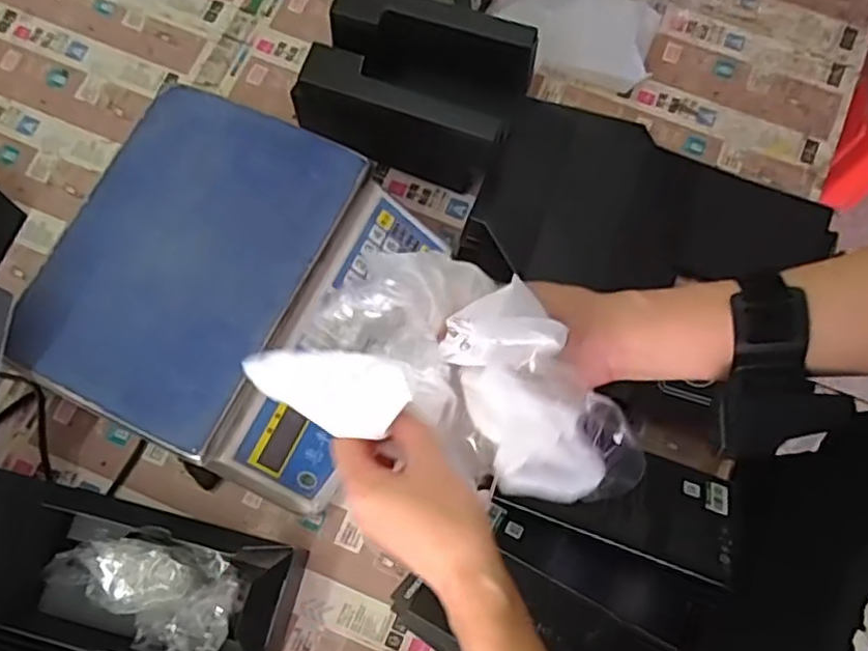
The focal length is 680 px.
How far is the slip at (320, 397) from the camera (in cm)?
35.4
